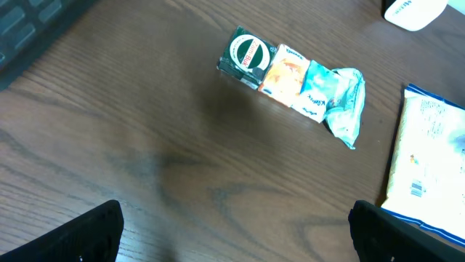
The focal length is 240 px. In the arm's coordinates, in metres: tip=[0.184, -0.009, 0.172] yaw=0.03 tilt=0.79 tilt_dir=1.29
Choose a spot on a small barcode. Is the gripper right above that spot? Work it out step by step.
Small barcode: at (417, 188)
Going straight down, the gripper lands at: (184, 205)
Offset right in the image ≈ 0.336 m
Offset up in the image ≈ 0.022 m
Image right, in the arm's axes = (cos(yaw), sin(yaw)) = (cos(0.03), sin(0.03)) = (1.000, 0.030)
Image up, in the arm's axes = (-sin(yaw), cos(yaw)) = (-0.030, 1.000)
Move = offset right * image right + offset up * image up = 0.336 * (1.000, 0.030) + 0.022 * (-0.030, 1.000) = (0.335, 0.032) m
Goal = tip + move = (0.184, -0.009) + (0.335, 0.032) = (0.519, 0.023) m
Distance to move = sqrt(0.335^2 + 0.032^2) = 0.337 m
Lined up (within 0.02 m)? 0.337 >= 0.02, so no
